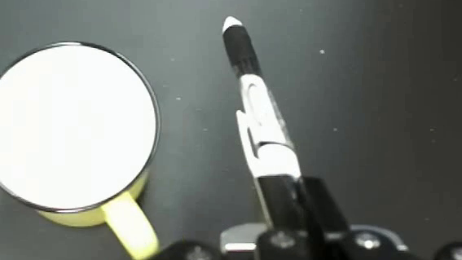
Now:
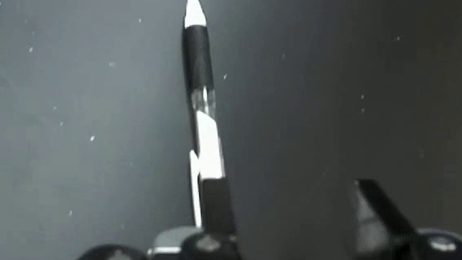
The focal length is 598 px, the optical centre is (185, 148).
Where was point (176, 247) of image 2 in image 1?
on the gripper
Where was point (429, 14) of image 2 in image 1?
out of view
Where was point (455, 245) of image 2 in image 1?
on the gripper
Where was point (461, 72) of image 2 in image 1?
out of view
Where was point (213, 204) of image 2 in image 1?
on the gripper
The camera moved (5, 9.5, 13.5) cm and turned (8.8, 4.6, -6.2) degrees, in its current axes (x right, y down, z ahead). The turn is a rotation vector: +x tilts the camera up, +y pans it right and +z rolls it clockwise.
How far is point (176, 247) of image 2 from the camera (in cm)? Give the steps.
In image 1: it moves with the camera, so can't triangulate
Depth by eye ≈ 13.5 cm
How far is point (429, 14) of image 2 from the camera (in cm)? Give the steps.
In image 1: out of view, so can't triangulate
Depth by eye ≈ 32.4 cm
